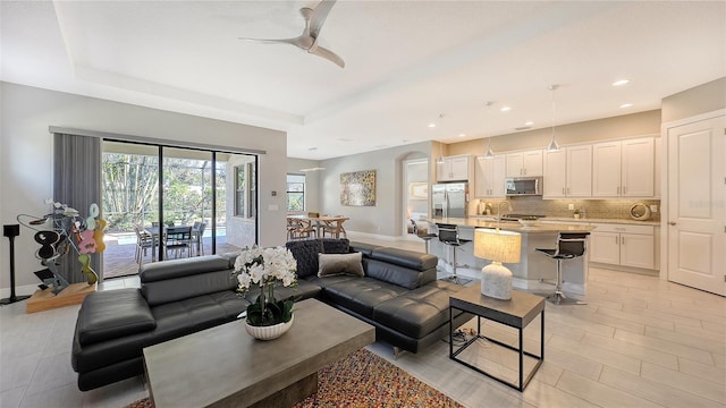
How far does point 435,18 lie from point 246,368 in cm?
317

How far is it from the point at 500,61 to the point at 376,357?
3.30 m

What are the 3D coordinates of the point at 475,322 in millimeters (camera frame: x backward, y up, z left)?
(-3137, -1295, -1233)

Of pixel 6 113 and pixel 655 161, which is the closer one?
pixel 6 113

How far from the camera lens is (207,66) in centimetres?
370

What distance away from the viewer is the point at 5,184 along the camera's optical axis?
381 cm

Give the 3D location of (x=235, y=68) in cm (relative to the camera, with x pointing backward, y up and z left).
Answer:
(-376, 177, 167)

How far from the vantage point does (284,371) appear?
1.54m

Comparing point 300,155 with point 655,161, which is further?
point 300,155

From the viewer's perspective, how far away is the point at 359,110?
4.93 meters

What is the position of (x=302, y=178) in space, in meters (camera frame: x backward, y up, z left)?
(-10.84, 0.96, 2.29)

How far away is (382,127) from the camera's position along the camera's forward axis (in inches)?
242

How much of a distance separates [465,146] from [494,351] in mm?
6103

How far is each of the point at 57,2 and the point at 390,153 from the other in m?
7.08

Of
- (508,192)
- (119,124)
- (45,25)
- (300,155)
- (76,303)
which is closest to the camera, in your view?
(45,25)

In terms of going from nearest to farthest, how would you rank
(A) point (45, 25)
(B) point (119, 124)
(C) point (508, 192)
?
(A) point (45, 25)
(B) point (119, 124)
(C) point (508, 192)

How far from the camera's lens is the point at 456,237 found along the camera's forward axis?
4.48m

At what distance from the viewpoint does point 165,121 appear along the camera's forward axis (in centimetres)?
492

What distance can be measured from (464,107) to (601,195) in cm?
330

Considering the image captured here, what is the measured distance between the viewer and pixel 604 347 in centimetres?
259

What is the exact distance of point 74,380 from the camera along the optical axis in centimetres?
212

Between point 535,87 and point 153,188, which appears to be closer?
point 535,87

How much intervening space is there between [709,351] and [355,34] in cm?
437
